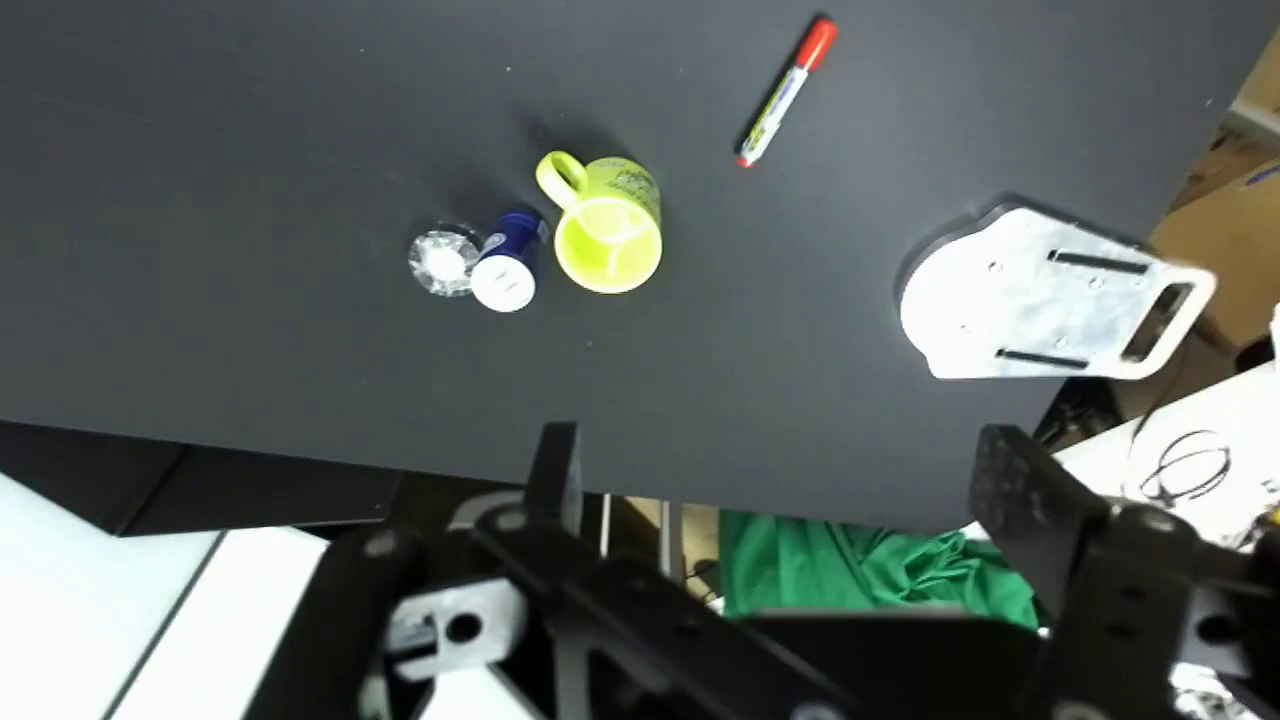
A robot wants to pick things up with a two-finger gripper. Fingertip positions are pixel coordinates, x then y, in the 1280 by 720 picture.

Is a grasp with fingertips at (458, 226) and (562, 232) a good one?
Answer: No

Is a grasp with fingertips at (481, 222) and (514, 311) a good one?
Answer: Yes

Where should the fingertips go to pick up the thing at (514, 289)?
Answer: [[469, 250], [548, 281]]

